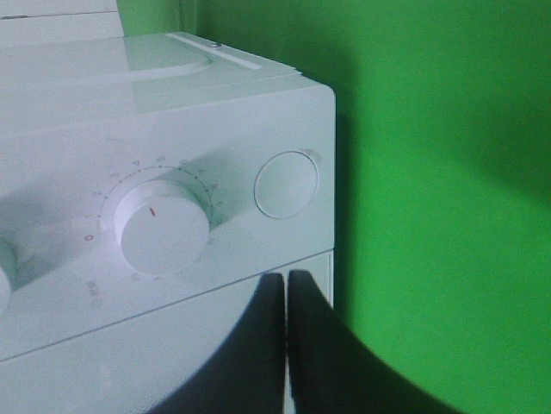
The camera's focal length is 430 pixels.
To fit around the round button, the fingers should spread 1.4 in.
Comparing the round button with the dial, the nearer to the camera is the dial.
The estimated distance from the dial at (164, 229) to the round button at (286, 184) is 2.6 in.
